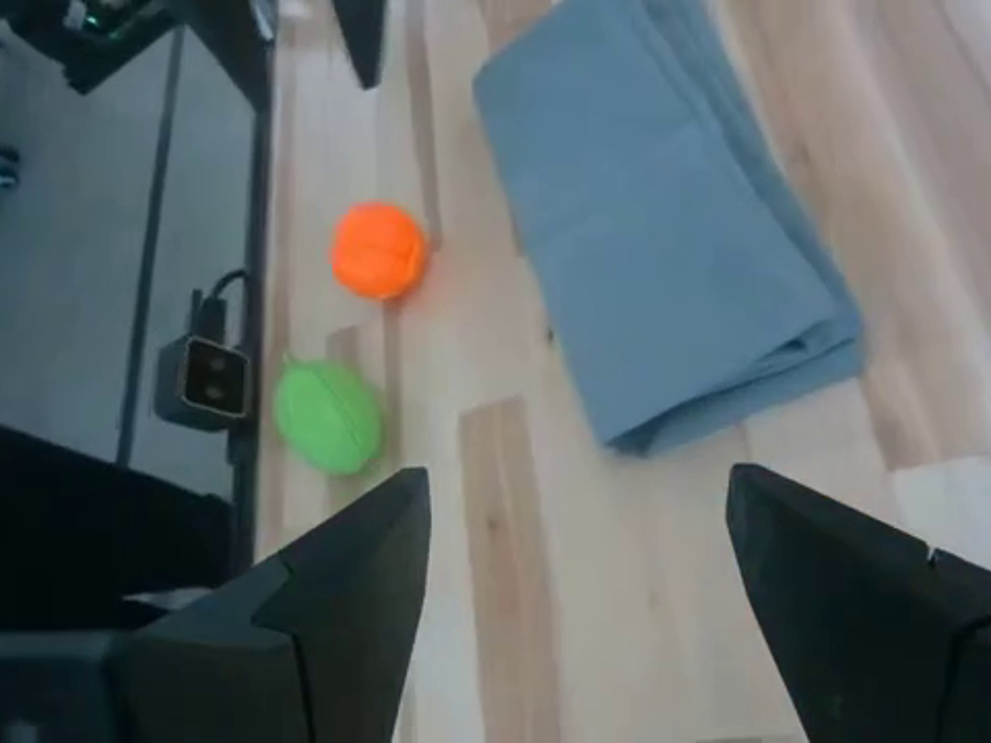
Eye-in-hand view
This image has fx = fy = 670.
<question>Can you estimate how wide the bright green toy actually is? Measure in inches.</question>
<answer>2.1</answer>
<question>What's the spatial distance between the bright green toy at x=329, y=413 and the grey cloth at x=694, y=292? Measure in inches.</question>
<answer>7.1</answer>
